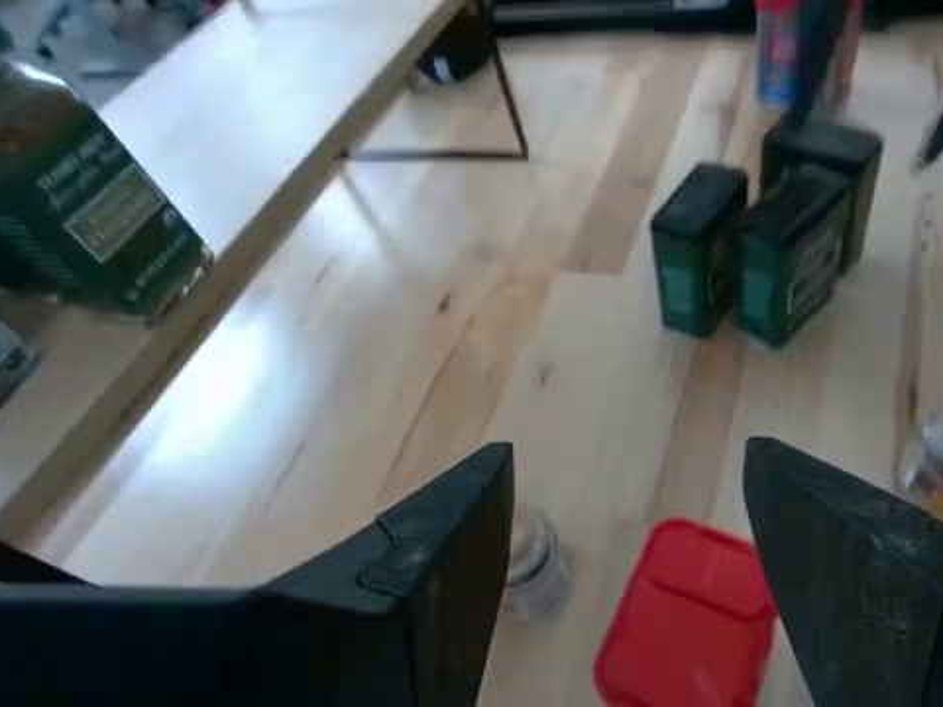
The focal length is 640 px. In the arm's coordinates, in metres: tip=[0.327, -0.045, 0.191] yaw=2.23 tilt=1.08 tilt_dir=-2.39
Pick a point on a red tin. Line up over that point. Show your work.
Red tin: pixel (688, 613)
Where the gripper would land: (667, 667)
Offset right in the picture: about 0.009 m
Offset up in the picture: about 0.016 m
Picture right, in the arm's axes = (cos(yaw), sin(yaw)) = (cos(2.23), sin(2.23)) = (-0.612, 0.790)
Picture up, in the arm's axes = (-sin(yaw), cos(yaw)) = (-0.790, -0.612)
Move = offset right * picture right + offset up * picture up = 0.009 * (-0.612, 0.790) + 0.016 * (-0.790, -0.612) = (-0.018, -0.003) m
New position = tip + move = (0.327, -0.045) + (-0.018, -0.003) = (0.309, -0.048) m
Distance to move = sqrt((-0.018)^2 + (-0.003)^2) = 0.018 m
Lined up already (within 0.02 m)? 0.018 < 0.02, so yes
